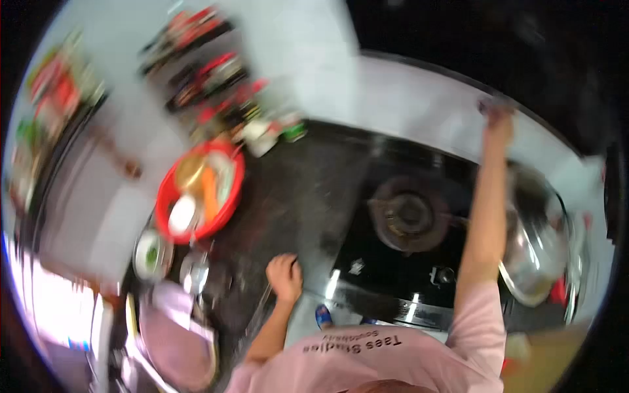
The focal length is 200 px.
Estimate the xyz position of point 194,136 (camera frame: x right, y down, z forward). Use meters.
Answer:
(-0.466, -0.227, 0.687)

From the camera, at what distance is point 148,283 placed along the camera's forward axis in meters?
0.484

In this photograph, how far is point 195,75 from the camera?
1.716ft

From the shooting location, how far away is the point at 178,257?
23.86 inches

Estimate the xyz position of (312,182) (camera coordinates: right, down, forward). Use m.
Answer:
(0.004, -0.036, 0.698)

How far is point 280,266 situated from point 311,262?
88 mm

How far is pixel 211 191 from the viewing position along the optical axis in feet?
2.063

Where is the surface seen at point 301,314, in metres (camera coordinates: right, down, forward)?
(-0.063, 0.775, 1.128)

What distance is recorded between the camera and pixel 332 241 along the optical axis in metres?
0.571

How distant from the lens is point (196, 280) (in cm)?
47.0

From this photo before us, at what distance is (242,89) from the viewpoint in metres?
0.635

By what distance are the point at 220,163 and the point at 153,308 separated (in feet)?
2.092

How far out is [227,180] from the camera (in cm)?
66.8

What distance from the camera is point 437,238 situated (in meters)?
0.490
